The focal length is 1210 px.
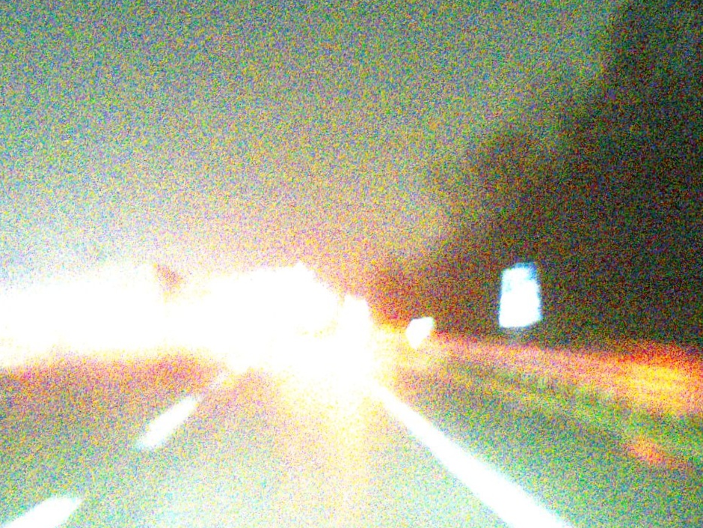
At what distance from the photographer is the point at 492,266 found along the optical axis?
124 feet

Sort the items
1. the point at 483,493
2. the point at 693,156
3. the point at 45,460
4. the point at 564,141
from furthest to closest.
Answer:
the point at 564,141
the point at 693,156
the point at 45,460
the point at 483,493

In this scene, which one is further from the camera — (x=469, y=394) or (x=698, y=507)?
(x=469, y=394)

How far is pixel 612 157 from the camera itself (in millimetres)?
37016

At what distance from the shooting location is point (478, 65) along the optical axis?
1478 inches

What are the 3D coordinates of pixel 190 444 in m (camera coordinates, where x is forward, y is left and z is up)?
(14.50, 1.95, -2.08)

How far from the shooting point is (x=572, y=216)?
123 feet

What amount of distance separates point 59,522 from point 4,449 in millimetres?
5393

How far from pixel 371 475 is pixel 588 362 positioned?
26.5 meters

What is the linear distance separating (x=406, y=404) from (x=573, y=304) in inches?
644

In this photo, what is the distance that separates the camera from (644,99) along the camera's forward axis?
40037mm

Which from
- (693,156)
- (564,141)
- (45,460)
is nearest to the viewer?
(45,460)

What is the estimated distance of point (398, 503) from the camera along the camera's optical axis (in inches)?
402

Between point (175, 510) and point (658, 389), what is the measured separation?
423 inches

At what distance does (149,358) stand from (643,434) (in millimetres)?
37703

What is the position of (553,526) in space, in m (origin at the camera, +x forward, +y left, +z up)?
(9.22, -1.54, -1.91)

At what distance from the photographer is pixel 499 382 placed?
37.7 meters

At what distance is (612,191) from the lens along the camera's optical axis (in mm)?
36872

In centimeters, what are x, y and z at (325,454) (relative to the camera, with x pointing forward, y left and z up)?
(1401, 30, -211)

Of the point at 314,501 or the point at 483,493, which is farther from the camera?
the point at 483,493

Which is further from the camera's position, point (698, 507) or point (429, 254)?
point (429, 254)

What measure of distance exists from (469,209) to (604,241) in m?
4.24

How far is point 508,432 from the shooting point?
123 ft
